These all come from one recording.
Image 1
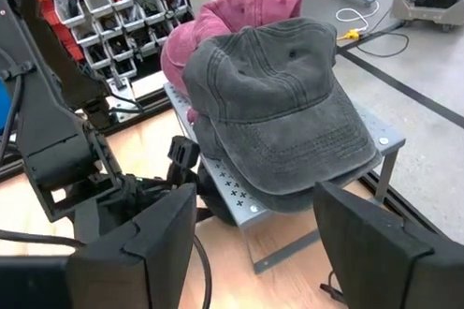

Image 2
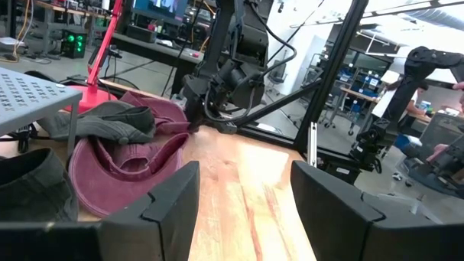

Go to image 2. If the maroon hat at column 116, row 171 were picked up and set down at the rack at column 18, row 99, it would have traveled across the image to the left.
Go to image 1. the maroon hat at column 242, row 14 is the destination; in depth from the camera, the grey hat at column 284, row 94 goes farther
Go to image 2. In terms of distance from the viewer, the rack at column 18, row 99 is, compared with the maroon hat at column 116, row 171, closer.
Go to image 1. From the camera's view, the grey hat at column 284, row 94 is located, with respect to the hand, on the right.
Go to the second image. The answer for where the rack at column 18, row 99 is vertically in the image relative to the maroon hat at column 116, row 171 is up.
